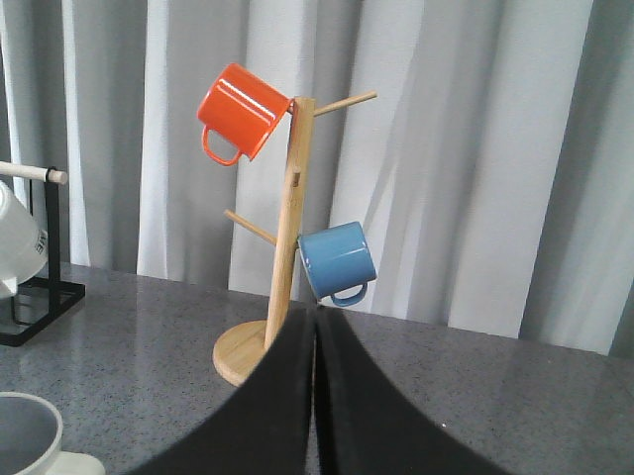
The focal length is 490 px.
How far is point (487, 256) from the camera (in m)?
0.649
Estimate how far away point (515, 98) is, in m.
0.582
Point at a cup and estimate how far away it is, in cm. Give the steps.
Location: (338, 262)
Edge pixels: (307, 275), (371, 256)
Size in the image = √((371 - 307)² + (275 - 256)²) = 67 px
Actual size ≈ 6.8 cm
Depth = focal length × actual size / size in the image = 490 × 6.8 / 67 = 49.7 cm
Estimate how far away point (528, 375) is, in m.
0.594
